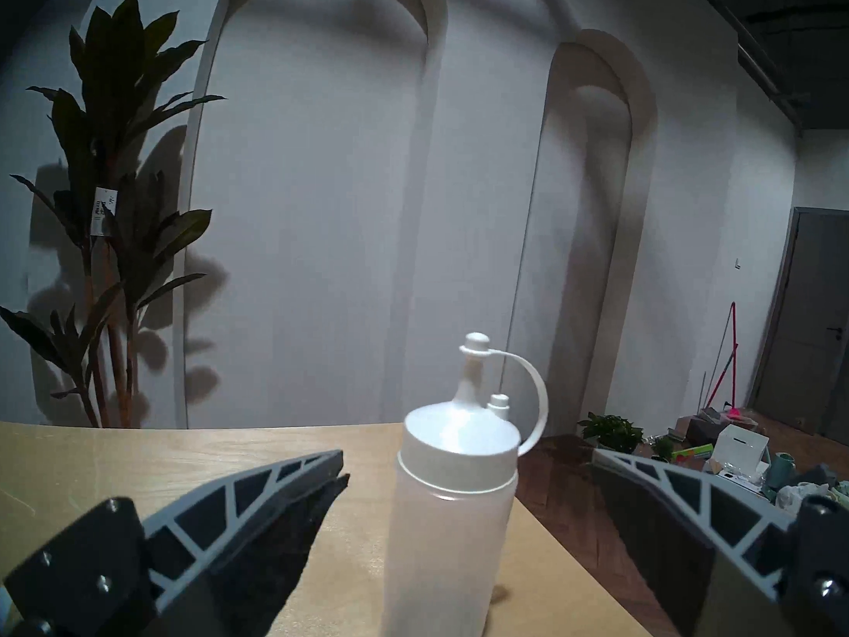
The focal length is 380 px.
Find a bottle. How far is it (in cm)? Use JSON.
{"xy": [460, 449], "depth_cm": 13.3}
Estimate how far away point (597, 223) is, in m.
2.112
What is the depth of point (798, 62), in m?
2.869
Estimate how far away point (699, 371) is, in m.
3.120
